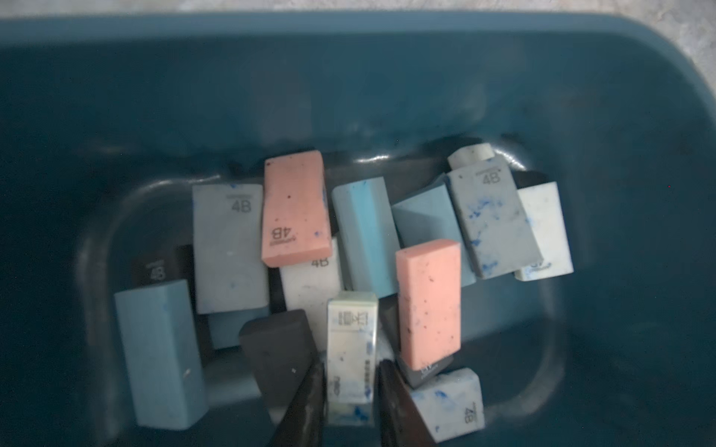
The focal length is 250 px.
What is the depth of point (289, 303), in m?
0.10
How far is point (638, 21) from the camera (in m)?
0.07
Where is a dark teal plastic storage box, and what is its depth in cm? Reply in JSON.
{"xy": [145, 106], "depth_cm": 6.9}
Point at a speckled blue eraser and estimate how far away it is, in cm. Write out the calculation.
Pixel: (155, 320)
Edges: (126, 364), (198, 352)
Span in pixels = √((198 - 126)² + (364 - 352)²) = 73 px
Physical span ≈ 2.4 cm
Distance from the camera = focal length · physical span / span in pixels = 250 · 2.4 / 73 = 8.2 cm
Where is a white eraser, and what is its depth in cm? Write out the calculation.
Pixel: (540, 197)
Edges: (527, 187), (545, 278)
Span in pixels = √((545 - 527)² + (278 - 187)²) = 93 px
Physical span ≈ 4.4 cm
Distance from the camera = focal length · physical span / span in pixels = 250 · 4.4 / 93 = 11.8 cm
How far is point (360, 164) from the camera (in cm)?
12.2
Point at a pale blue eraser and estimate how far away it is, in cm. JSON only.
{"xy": [423, 215], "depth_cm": 10.6}
